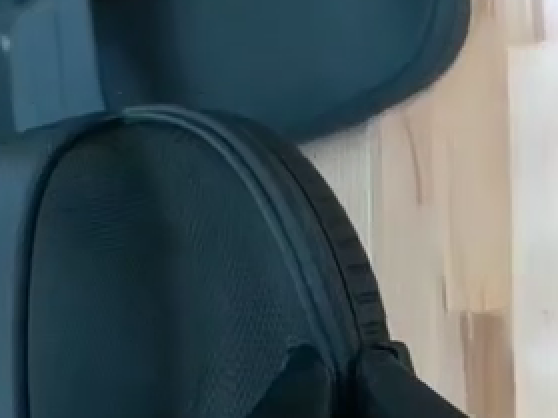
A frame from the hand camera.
**Question:** Camera distance of pixel (257, 253)? Measure in metres. Format: JSON
**Answer:** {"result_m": 0.110}

**Question:** Need depth of pixel (461, 41) from the camera. Measure in metres. Format: JSON
**Answer:** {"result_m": 0.227}

**Question:** I wonder if pixel (149, 17) is further away from the camera than pixel (513, 413). Format: JSON
**Answer:** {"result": false}

**Question:** Find the distance between pixel (363, 147) and the camera. Measure in metres. Format: JSON
**Answer:** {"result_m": 0.416}

**Question:** depth of pixel (453, 241)
Measure in metres. Format: JSON
**Answer:** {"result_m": 0.379}

**Question:** Less than 0.2 meters between the lens and pixel (491, 361)? Format: JSON
**Answer:** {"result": false}

**Question:** Work out how far pixel (149, 17) is from pixel (513, 413). Measure in metres. Format: JSON
**Answer:** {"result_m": 0.276}

